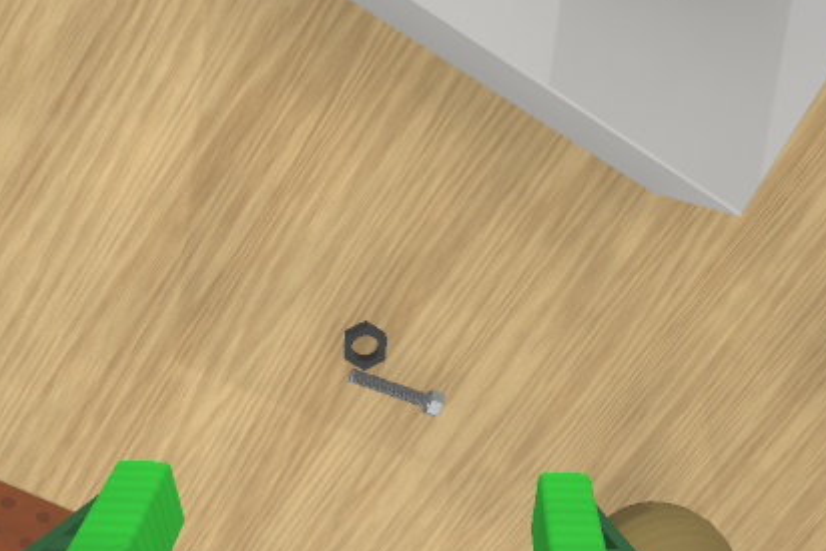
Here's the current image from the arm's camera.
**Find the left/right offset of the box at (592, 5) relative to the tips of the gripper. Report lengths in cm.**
right: 4.3 centimetres

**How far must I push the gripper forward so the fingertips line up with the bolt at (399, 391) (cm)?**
about 11.5 centimetres

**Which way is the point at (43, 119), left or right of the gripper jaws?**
left

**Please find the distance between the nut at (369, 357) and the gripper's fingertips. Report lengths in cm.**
about 13.4 centimetres

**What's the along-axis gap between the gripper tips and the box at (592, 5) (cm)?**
about 10.7 centimetres

